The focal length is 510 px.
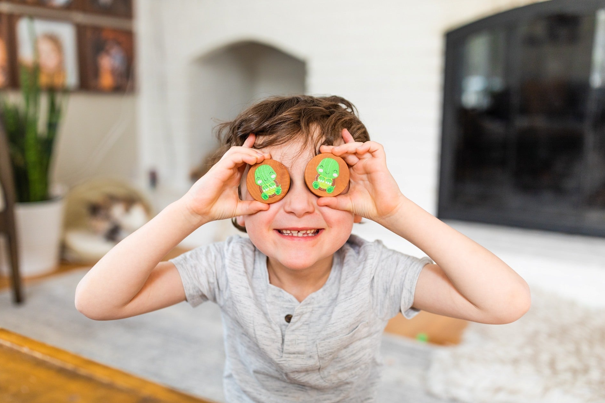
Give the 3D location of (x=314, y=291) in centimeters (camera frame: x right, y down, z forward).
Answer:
(2, 16, 94)

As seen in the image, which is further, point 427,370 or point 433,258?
point 427,370

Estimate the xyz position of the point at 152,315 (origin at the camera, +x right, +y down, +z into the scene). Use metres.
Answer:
(-0.62, 0.47, 2.12)

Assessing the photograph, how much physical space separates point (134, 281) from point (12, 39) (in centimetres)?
299

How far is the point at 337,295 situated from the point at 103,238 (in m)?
2.30

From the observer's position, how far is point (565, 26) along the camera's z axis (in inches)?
102

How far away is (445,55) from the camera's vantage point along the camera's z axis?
9.32ft

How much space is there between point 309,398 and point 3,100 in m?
2.38

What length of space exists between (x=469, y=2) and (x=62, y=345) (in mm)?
2494

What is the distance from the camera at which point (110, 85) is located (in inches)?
148

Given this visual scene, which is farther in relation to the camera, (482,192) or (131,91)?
(131,91)

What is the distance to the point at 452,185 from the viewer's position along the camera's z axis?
3008 mm

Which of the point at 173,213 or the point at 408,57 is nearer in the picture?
the point at 173,213

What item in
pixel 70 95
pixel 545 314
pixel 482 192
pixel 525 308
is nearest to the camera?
pixel 525 308

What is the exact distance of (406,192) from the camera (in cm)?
149

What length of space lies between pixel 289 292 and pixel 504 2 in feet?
7.60

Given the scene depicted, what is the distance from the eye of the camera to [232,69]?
4.10 metres

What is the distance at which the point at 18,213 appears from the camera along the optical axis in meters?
2.52

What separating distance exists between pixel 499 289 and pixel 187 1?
3476 millimetres

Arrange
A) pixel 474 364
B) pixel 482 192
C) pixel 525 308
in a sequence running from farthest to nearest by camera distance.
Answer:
pixel 482 192 > pixel 474 364 > pixel 525 308

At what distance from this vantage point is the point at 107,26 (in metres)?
3.69

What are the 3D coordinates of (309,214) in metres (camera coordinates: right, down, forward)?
(0.01, 0.02, 0.82)

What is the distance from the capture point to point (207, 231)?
9.11 ft
